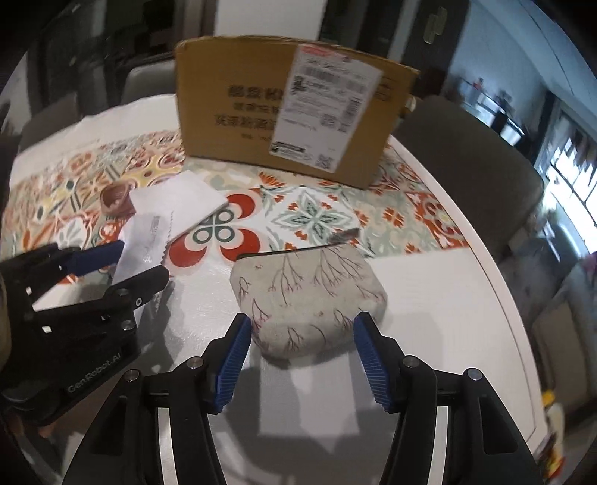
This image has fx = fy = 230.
The distance from the cardboard box located at (231, 80) to the floral fabric pouch located at (301, 299) is 20.1 centimeters.
In reality, the floral fabric pouch is 8.8 centimeters wide.
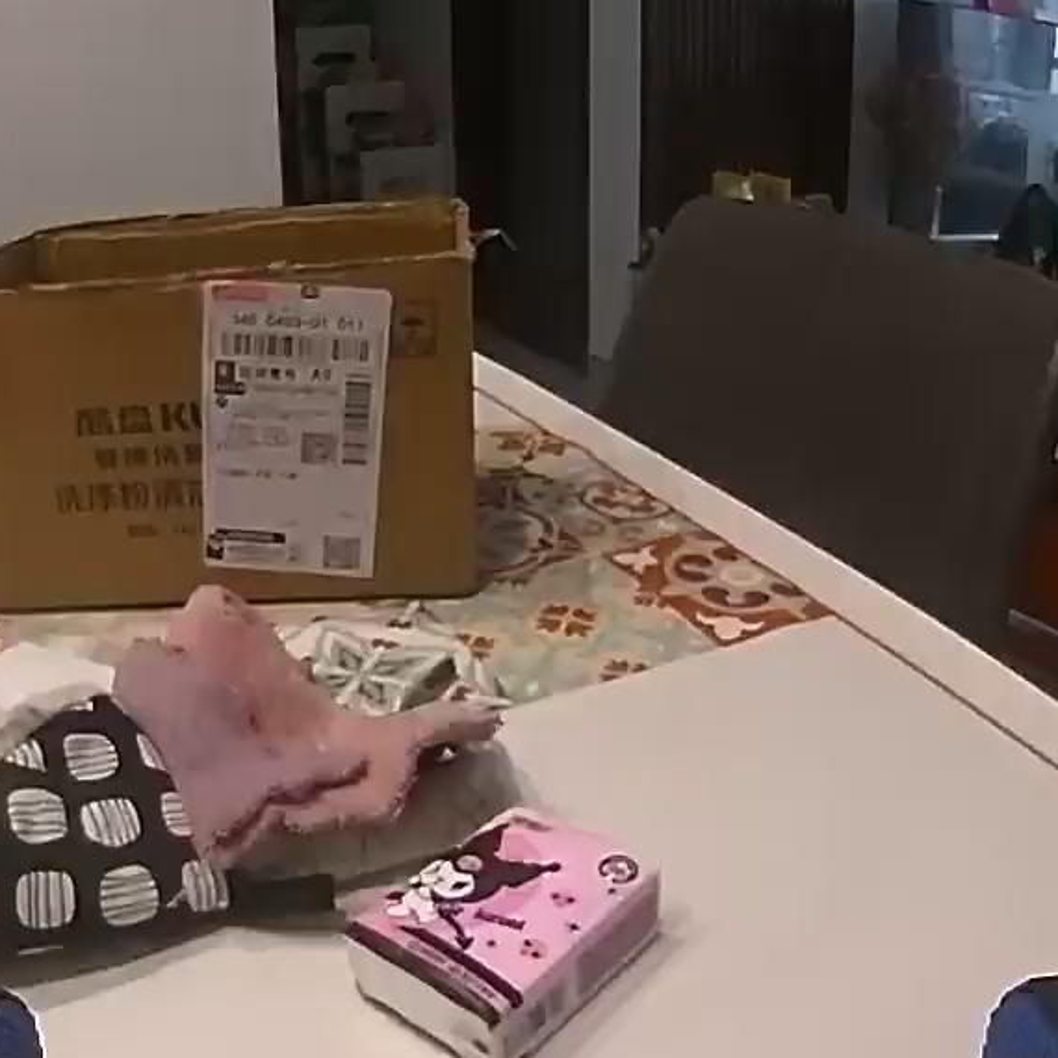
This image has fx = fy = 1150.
The distance from the white shipping label located at (292, 359) to the brown cardboard box located at (65, 359) is 9.3 centimeters.
In reality, the white shipping label is 7.1 centimeters wide.
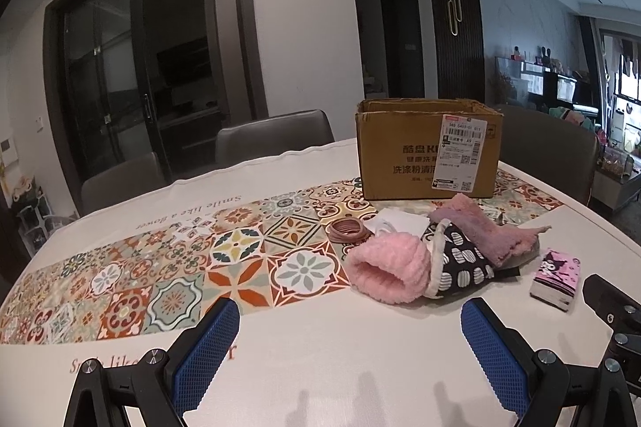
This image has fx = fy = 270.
The distance from the fluffy pink roll located at (388, 268) to the brown cardboard box located at (396, 130) is 23.0 centimeters.
In reality, the fluffy pink roll is 8.6 centimeters wide.
